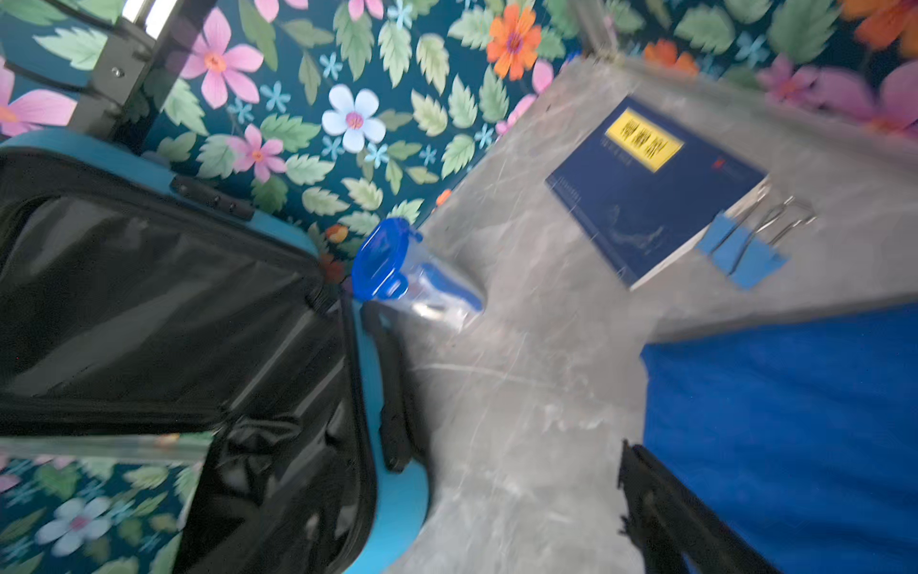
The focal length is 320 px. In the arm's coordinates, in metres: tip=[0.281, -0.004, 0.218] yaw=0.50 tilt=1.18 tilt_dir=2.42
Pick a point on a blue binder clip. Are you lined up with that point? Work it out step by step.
Blue binder clip: at (747, 258)
Spot straight below the gripper: (662, 485)
Error right in the picture: about 0.102 m
Error up in the picture: about 0.132 m
Picture right, in the arm's axes = (cos(yaw), sin(yaw)) = (cos(0.50), sin(0.50)) = (0.878, 0.479)
Picture up, in the arm's axes = (-sin(yaw), cos(yaw)) = (-0.479, 0.878)
Move = error right * picture right + error up * picture up = 0.102 * (0.878, 0.479) + 0.132 * (-0.479, 0.878) = (0.026, 0.165) m
Target = tip + move = (0.281, -0.004) + (0.026, 0.165) = (0.307, 0.161) m
Length of the move = sqrt(0.026^2 + 0.165^2) = 0.167 m
Lined up (within 0.02 m)? 0.167 >= 0.02, so no
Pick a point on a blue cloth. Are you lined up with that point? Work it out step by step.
Blue cloth: at (782, 419)
Spot straight below the gripper: (662, 485)
Error right in the picture: about 0.079 m
Error up in the picture: about 0.031 m
Picture right, in the arm's axes = (cos(yaw), sin(yaw)) = (cos(0.50), sin(0.50)) = (0.878, 0.479)
Picture up, in the arm's axes = (-sin(yaw), cos(yaw)) = (-0.479, 0.878)
Move = error right * picture right + error up * picture up = 0.079 * (0.878, 0.479) + 0.031 * (-0.479, 0.878) = (0.055, 0.065) m
Target = tip + move = (0.281, -0.004) + (0.055, 0.065) = (0.336, 0.061) m
Length of the move = sqrt(0.055^2 + 0.065^2) = 0.085 m
Lined up (within 0.02 m)? 0.085 >= 0.02, so no
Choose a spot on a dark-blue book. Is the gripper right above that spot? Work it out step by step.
Dark-blue book: at (645, 184)
Spot straight below the gripper: (662, 485)
Error right in the picture: about 0.061 m, after correcting for the viewing angle (in raw pixels, the point is left of the landing spot)
Error up in the picture: about 0.232 m
Picture right, in the arm's axes = (cos(yaw), sin(yaw)) = (cos(0.50), sin(0.50)) = (0.878, 0.479)
Picture up, in the arm's axes = (-sin(yaw), cos(yaw)) = (-0.479, 0.878)
Move = error right * picture right + error up * picture up = 0.061 * (0.878, 0.479) + 0.232 * (-0.479, 0.878) = (-0.058, 0.233) m
Target = tip + move = (0.281, -0.004) + (-0.058, 0.233) = (0.223, 0.229) m
Length of the move = sqrt((-0.058)^2 + 0.233^2) = 0.240 m
Lined up (within 0.02 m)? 0.240 >= 0.02, so no
